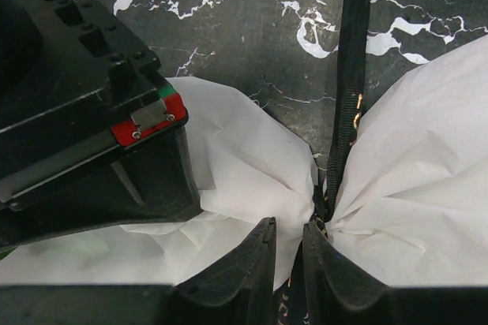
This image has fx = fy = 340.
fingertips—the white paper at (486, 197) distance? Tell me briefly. It's 0.078 metres.
